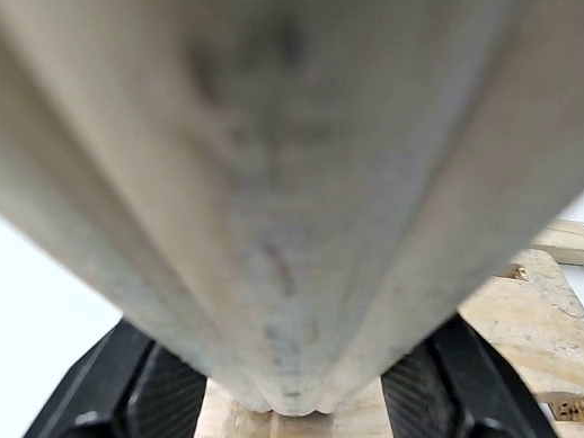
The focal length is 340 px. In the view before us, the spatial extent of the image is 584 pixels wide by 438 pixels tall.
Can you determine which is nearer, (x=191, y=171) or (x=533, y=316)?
(x=191, y=171)

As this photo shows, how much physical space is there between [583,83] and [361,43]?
0.069 ft

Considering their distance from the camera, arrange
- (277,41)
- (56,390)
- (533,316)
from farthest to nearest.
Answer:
1. (533,316)
2. (56,390)
3. (277,41)

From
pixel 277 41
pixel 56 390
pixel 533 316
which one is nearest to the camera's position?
pixel 277 41

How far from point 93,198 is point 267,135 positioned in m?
0.02

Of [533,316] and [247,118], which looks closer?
[247,118]

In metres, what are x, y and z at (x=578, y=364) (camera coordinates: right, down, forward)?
(0.112, 0.057, 0.125)

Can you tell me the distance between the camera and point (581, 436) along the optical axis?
106 millimetres

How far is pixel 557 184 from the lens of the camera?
0.123 feet

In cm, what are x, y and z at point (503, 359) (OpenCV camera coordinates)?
(3.9, 2.6, 5.9)

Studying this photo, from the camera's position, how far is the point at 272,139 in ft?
0.11

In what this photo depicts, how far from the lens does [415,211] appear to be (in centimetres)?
4.0

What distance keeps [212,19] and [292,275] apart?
0.03 m

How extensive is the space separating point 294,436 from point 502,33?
11.0 centimetres

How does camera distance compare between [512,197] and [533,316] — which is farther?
[533,316]

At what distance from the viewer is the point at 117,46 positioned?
0.03 m

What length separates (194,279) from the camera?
5.0cm

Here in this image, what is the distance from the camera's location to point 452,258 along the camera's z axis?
4.5 cm

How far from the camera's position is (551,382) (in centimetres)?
11.9

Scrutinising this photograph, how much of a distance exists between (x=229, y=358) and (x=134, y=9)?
0.185ft

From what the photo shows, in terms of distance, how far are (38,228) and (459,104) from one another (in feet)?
0.16

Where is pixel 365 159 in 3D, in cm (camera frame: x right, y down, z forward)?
(0.8, -0.6, 3.6)

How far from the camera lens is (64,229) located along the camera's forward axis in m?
0.04
